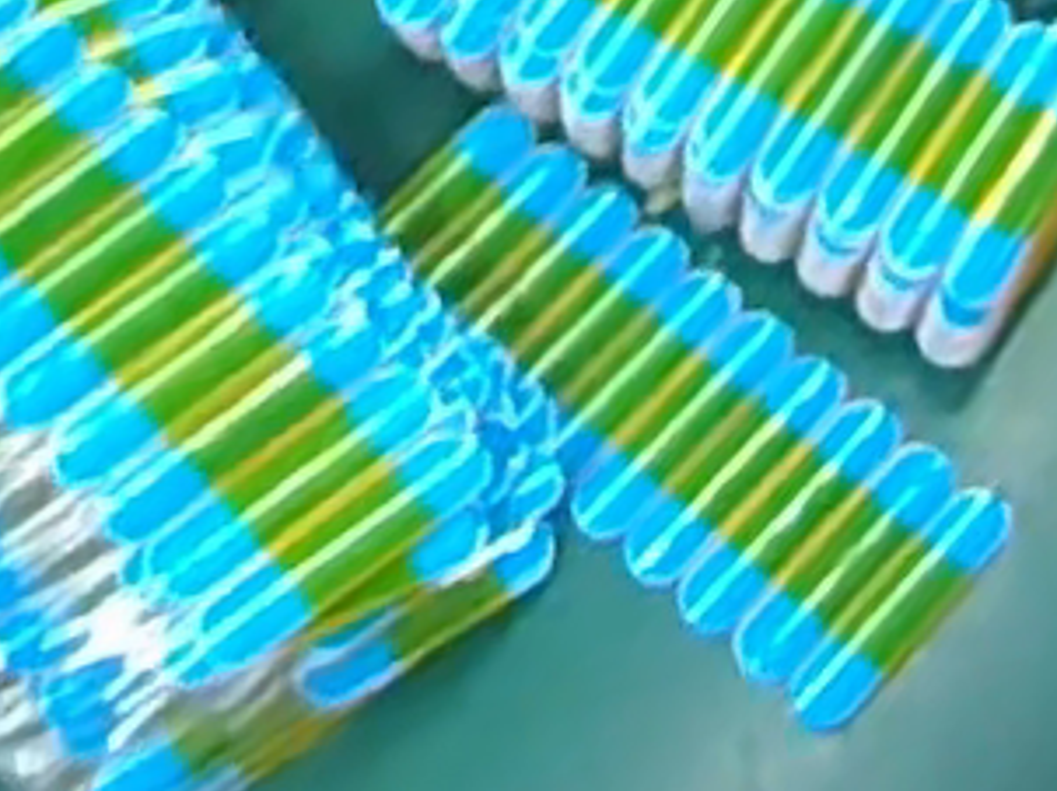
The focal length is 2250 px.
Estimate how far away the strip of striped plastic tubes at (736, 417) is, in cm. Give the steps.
Opposite edges: (401, 180), (934, 634)
Real span ≈ 15.2 cm
Span in the image = sqrt((934 - 401)^2 + (634 - 180)^2) = 700 px
Distance from the camera = focal length * real span / span in the image = 2250 * 15.2 / 700 = 48.9 cm
